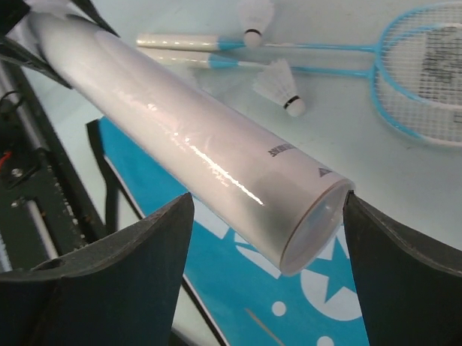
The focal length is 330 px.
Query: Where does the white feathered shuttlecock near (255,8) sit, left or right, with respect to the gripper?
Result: left
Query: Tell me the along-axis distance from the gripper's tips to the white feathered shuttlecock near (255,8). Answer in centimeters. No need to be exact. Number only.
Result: 43
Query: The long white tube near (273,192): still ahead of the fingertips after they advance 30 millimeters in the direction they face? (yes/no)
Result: no
